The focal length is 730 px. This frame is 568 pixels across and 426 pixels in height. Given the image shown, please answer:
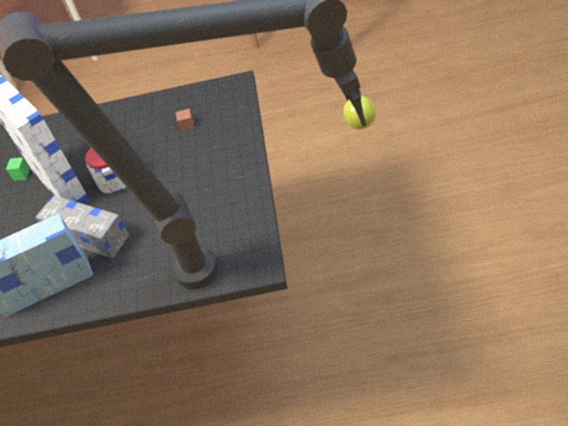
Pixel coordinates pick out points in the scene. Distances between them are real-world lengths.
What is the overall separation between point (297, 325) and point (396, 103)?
101.7cm

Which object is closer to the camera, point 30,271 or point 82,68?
point 30,271

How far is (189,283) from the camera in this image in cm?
151.7

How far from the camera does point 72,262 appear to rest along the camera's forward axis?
155.6cm

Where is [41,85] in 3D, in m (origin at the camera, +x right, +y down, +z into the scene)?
(-0.366, -0.192, 1.096)

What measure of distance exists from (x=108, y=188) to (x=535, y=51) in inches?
73.18

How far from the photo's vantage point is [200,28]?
1114 millimetres

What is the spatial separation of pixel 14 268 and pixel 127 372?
0.81 meters

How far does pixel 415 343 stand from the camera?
6.927 feet

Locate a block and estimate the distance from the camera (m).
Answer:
(18, 169), 1.822 m

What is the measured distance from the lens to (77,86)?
1132mm

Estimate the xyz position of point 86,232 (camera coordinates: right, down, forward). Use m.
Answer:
(-0.433, 0.044, 1.594)

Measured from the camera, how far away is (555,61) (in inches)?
109.01

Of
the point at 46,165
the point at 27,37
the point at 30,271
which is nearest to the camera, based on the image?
the point at 27,37

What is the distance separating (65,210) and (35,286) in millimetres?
190

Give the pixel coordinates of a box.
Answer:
[88, 225]

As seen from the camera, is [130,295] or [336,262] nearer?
[130,295]

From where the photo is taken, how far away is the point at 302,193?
2556mm

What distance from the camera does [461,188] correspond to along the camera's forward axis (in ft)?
8.04
